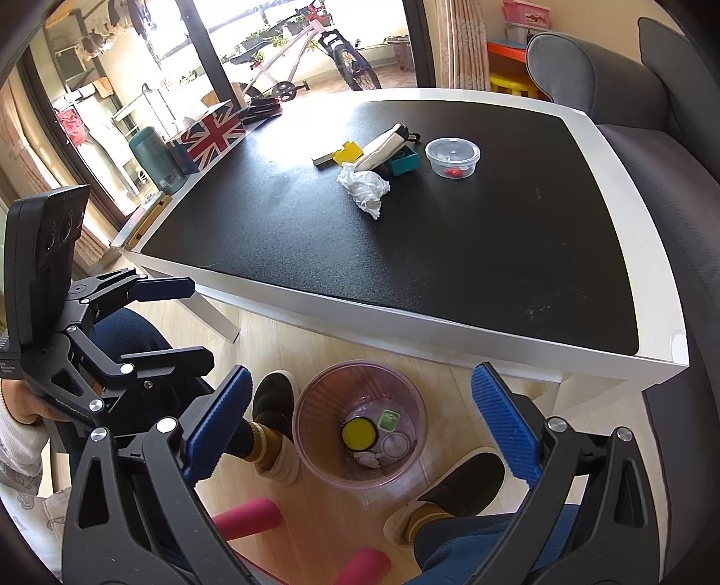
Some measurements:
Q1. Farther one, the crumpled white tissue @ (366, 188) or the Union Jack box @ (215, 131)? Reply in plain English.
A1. From the camera's viewpoint, the farther of the crumpled white tissue @ (366, 188) and the Union Jack box @ (215, 131) is the Union Jack box.

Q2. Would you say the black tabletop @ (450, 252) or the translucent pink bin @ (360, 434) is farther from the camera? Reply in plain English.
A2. Seen from the camera, of the black tabletop @ (450, 252) and the translucent pink bin @ (360, 434) the further one is the translucent pink bin.

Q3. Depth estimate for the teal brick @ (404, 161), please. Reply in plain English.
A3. The teal brick @ (404, 161) appears at a camera distance of 10.7 inches.

